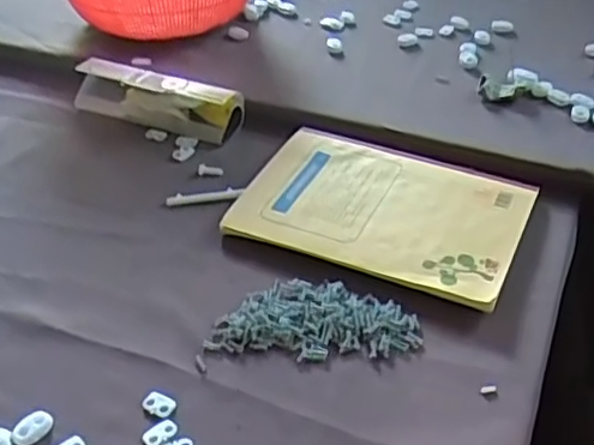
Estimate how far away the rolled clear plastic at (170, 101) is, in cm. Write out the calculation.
Edges: (76, 71), (244, 112)
True size ≈ 15.3 cm
Size in the image = √((244 − 76)² + (112 − 71)²) = 173 px
Focal length ≈ 730 px
Depth = focal length × true size ÷ size in the image = 730 × 15.3 ÷ 173 = 64.6 cm
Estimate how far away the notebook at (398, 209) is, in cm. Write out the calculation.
Edges: (255, 176), (515, 254)
True size ≈ 20.5 cm
Size in the image = √((515 − 255)² + (254 − 176)²) = 271 px
Depth = focal length × true size ÷ size in the image = 730 × 20.5 ÷ 271 = 55.2 cm
